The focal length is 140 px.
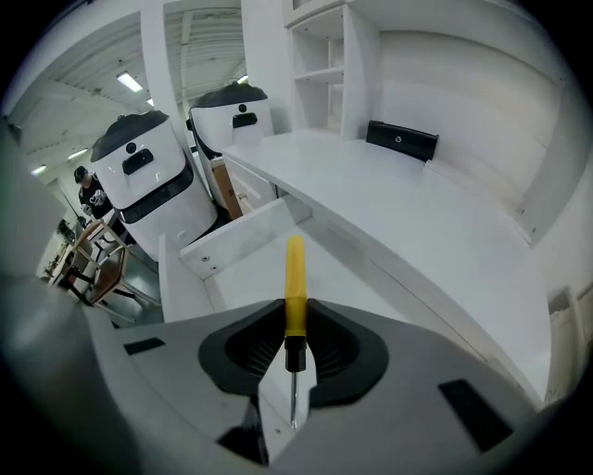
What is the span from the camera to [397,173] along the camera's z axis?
0.241 m

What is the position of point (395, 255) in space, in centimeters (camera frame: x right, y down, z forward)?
(9.3, 2.1, 11.9)

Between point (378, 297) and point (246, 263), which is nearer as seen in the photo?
point (378, 297)

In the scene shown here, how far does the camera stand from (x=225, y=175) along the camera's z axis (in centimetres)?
60.2

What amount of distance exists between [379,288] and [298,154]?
13.29 inches

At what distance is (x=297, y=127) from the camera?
0.566 meters

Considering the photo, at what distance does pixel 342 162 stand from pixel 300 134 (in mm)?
384

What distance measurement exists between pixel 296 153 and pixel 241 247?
0.260m

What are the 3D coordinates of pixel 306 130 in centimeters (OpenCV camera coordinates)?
(3.6, -51.1, 59.5)

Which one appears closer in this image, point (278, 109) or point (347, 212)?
point (347, 212)

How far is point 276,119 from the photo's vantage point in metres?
0.951

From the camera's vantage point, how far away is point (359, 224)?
14.5 centimetres

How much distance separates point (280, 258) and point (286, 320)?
165 mm

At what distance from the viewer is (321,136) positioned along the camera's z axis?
47.4 cm

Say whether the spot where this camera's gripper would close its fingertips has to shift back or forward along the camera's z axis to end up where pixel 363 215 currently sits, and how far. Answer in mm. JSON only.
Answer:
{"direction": "forward", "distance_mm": 48}

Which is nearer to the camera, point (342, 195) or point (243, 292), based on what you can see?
point (342, 195)

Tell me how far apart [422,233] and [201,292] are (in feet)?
1.075

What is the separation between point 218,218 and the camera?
3.292 feet

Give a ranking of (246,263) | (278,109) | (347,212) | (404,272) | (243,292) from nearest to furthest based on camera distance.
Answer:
(404,272) → (347,212) → (243,292) → (246,263) → (278,109)

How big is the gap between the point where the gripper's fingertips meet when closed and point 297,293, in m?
0.008

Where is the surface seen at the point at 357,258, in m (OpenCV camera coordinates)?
(0.112, 0.046, 0.253)

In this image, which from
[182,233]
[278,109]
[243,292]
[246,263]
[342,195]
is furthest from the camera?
[278,109]

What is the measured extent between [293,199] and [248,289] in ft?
0.616

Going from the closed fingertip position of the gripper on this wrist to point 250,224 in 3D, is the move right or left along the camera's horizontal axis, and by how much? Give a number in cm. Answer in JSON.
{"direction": "left", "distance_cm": 8.0}

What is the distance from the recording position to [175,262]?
164 mm

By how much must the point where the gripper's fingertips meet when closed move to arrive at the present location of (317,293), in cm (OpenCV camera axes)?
(3.7, 4.3, 10.8)

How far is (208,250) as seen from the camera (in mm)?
208
